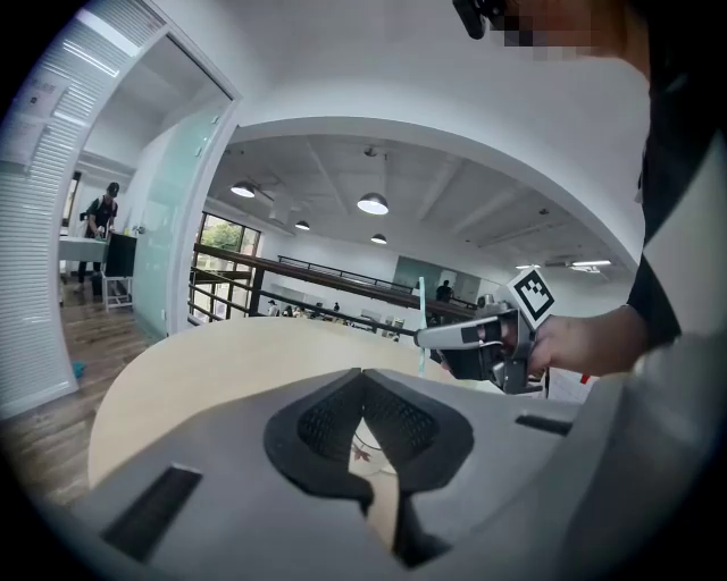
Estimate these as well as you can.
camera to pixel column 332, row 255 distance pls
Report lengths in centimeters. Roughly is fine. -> Approx. 684 cm.
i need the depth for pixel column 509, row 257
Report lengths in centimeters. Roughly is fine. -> Approx. 596 cm.
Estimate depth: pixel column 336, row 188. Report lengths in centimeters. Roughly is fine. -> Approx. 475 cm.
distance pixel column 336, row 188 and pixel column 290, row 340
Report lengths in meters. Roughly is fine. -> Approx. 5.28 m.
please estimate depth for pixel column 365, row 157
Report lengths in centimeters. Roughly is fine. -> Approx. 320 cm.
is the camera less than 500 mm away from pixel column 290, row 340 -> No.
